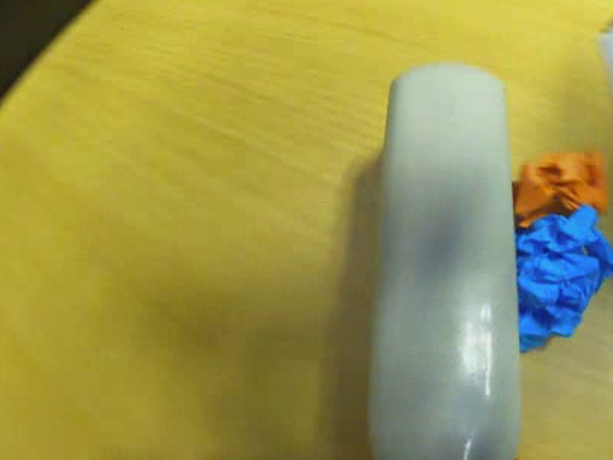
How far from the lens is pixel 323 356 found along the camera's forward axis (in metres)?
0.161

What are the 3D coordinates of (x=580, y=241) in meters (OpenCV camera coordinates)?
(0.082, 0.004, 0.128)

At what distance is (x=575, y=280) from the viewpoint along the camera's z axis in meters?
0.126

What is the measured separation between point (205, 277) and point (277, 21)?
0.153 metres

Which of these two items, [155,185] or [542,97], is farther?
[155,185]

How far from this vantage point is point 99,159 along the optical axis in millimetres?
236

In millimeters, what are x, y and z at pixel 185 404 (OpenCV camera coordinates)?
(-50, 73, 171)

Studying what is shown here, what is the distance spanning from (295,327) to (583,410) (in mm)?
103

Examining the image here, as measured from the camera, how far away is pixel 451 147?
125mm

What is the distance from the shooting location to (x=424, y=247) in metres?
0.114

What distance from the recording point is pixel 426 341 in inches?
4.12

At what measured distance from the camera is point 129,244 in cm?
20.7

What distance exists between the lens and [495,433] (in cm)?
9.2

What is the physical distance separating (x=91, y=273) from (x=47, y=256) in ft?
0.124

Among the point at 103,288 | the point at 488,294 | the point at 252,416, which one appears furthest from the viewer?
the point at 103,288

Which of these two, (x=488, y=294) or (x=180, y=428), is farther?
(x=180, y=428)

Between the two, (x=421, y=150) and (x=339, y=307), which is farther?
(x=339, y=307)

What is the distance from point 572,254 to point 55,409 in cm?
22.6

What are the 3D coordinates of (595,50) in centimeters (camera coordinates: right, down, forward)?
(12.2, -9.4, 17.3)

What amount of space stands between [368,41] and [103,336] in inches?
7.48

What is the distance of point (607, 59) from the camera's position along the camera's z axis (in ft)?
0.553

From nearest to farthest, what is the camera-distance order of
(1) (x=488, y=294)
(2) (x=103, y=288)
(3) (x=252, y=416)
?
(1) (x=488, y=294), (3) (x=252, y=416), (2) (x=103, y=288)

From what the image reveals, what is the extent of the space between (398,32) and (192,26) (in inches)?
4.91
